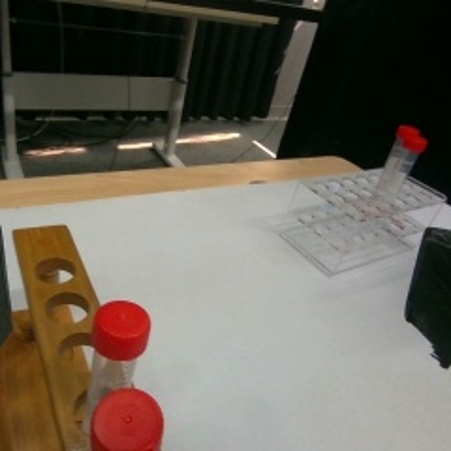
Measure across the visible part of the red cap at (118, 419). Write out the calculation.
Physical span ≈ 2.0 cm
Edges: (93, 419), (162, 419)
Apparent span = 162 − 93 = 69 px
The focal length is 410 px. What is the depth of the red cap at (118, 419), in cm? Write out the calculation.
Depth = focal length × physical span ÷ apparent span = 410 × 2.0 ÷ 69 = 11.9 cm
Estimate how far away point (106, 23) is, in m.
1.944
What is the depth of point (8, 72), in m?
1.536
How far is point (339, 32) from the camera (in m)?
1.393
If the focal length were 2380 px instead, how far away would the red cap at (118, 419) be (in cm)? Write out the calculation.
Depth = focal length × physical span ÷ apparent span = 2380 × 2.0 ÷ 69 = 69.0 cm
